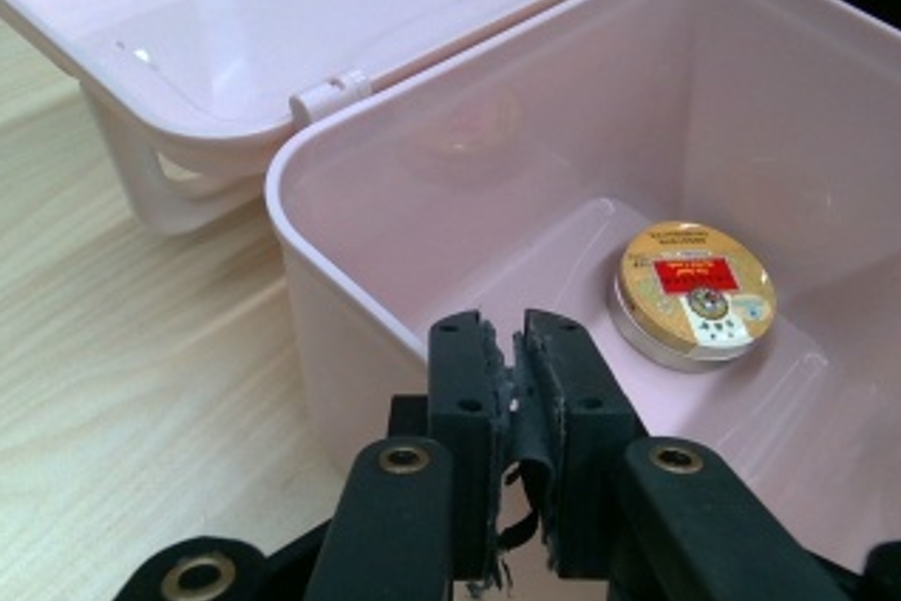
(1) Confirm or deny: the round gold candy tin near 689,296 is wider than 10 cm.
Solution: no
